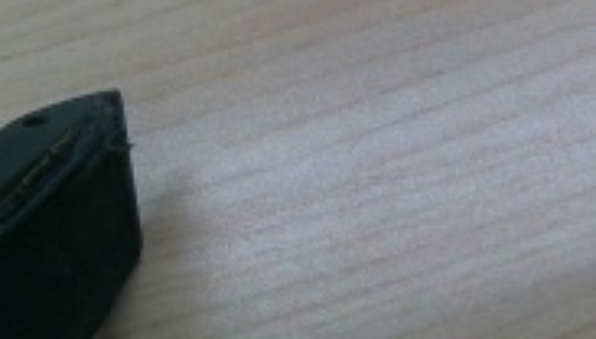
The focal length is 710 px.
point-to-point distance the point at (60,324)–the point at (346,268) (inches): 1.4
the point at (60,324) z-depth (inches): 3.1
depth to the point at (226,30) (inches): 4.3
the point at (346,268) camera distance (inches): 3.7
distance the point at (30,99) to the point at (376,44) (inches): 2.0
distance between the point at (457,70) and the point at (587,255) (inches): 1.3
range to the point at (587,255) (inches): 3.5
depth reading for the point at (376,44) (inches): 4.1
